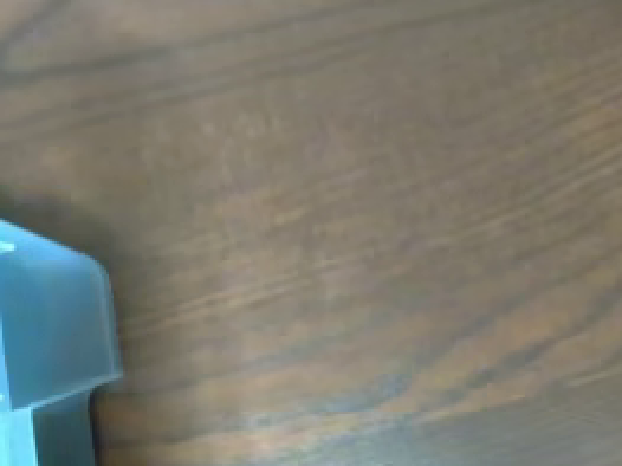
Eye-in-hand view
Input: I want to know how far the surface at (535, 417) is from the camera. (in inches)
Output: 14.1 in.
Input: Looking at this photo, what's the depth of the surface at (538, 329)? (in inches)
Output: 14.3 in.
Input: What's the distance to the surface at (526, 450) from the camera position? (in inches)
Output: 14.0 in.
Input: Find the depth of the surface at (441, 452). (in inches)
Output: 14.4 in.
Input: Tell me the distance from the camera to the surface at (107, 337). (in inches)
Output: 15.9 in.
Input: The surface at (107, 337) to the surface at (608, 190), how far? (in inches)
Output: 10.4 in.
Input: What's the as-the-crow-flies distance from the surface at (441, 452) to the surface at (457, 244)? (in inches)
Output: 4.0 in.
